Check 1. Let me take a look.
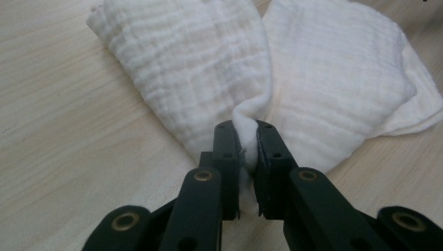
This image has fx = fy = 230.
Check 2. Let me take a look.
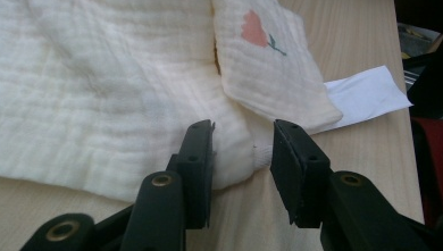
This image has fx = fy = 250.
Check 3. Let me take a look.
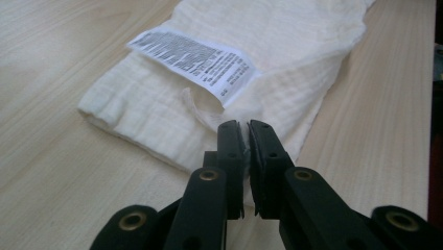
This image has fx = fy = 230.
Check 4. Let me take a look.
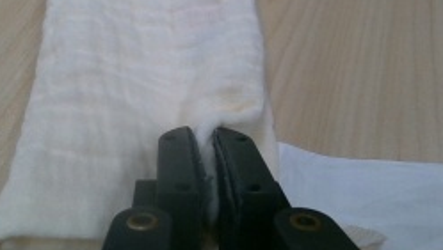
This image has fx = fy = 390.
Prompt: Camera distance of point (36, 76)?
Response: About 5.0 inches.

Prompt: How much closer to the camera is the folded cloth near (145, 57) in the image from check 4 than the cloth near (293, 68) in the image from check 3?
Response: 0.8 inches.

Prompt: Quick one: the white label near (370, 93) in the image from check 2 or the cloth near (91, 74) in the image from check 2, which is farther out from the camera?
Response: The white label.

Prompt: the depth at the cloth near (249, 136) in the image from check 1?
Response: About 3.4 inches.

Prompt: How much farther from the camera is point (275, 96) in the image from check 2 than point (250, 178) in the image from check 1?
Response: 0.9 inches.

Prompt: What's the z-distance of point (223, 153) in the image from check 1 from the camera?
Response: About 2.9 inches.

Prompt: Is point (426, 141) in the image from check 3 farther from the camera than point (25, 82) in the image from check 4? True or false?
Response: True.

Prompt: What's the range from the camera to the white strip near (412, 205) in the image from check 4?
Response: About 4.1 inches.

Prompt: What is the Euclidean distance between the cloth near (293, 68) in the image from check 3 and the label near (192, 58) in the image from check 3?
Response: About 2.6 inches.

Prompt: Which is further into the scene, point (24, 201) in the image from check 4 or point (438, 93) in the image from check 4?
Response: Point (438, 93) in the image from check 4.

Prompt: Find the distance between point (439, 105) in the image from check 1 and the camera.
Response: About 4.9 inches.

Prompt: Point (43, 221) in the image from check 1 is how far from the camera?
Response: About 4.0 inches.

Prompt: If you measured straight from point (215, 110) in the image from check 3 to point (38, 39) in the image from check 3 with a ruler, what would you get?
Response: About 5.6 inches.

